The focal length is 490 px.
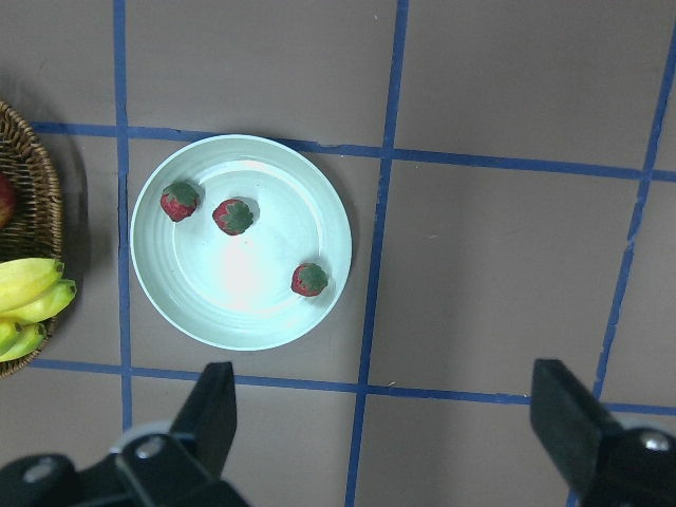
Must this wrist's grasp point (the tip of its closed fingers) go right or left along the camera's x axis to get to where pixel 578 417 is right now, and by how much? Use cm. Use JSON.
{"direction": "right", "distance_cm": 4.2}

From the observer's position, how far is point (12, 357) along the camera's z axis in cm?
42.7

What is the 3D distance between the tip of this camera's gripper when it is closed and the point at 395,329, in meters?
0.332

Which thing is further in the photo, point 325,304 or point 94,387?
point 94,387

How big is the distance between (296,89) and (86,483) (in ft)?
1.258

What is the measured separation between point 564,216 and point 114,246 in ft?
1.387

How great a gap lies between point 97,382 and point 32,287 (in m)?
0.161

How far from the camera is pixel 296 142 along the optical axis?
0.443 metres

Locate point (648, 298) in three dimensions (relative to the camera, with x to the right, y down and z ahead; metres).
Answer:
(0.294, 0.045, 0.481)

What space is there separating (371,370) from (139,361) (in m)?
0.232

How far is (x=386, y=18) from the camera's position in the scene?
0.418 meters

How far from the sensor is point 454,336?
48.9 centimetres

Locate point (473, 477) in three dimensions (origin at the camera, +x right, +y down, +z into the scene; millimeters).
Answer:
(136, 242, 529)

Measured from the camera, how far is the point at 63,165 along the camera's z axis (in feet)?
1.468

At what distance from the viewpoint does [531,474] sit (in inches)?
20.81

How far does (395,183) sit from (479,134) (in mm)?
85

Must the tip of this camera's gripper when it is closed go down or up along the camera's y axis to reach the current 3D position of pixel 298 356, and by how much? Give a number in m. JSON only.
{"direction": "down", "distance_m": 0.065}

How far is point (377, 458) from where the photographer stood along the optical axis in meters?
0.523

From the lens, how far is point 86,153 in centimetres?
44.5

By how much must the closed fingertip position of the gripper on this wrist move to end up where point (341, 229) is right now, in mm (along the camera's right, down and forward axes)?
(-16, -59, 285)

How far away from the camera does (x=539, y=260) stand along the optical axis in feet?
1.541

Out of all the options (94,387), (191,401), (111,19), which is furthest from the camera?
(94,387)

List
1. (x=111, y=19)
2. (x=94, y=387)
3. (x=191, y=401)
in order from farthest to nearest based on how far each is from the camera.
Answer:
1. (x=94, y=387)
2. (x=111, y=19)
3. (x=191, y=401)

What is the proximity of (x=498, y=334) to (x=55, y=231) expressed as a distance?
41.7cm

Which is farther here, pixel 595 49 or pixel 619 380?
pixel 619 380

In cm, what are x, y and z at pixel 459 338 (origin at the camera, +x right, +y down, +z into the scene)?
(11.2, 8.5, 48.9)

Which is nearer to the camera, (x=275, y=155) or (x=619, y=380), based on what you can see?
(x=275, y=155)
